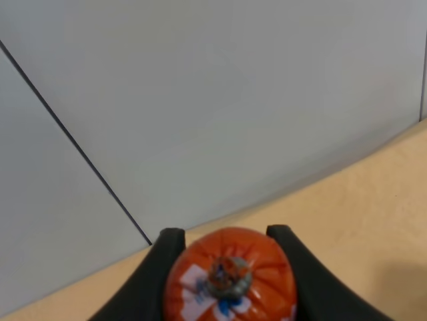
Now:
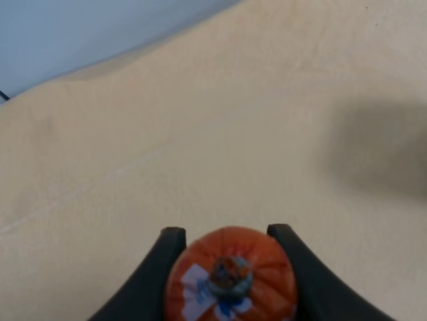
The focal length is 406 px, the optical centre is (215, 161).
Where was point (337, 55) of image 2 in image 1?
[376, 227]
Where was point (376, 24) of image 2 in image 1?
[403, 207]
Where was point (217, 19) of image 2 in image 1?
[291, 197]
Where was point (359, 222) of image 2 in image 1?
out of view
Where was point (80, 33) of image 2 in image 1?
[202, 203]
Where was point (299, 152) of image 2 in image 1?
hidden
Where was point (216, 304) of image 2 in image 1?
moved
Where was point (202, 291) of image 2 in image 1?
moved
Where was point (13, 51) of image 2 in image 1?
[162, 215]
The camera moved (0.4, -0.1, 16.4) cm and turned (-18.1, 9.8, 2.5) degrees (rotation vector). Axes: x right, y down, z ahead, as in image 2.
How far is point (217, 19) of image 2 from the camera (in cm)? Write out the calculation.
Match in image 1: (291, 197)
Lens distortion: small
With the camera's turn undone = (291, 197) rotated by (18.1, -9.8, -2.5) degrees = (220, 65)
Shift in y = 65 - 19 = 46 px
Pixels from centre = 65 - 161 = -96 px
Depth = (focal length · move down - pixels from centre · move ahead) / shift = (406 · (-0.1) - (-96) · 16.4) / 46 = (-40.6 - (-1574.4)) / 46 = 1533.8 / 46 = 33.3 cm
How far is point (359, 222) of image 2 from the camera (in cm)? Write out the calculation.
Match in image 1: out of view, so can't triangulate
Depth by eye ≈ 25.4 cm
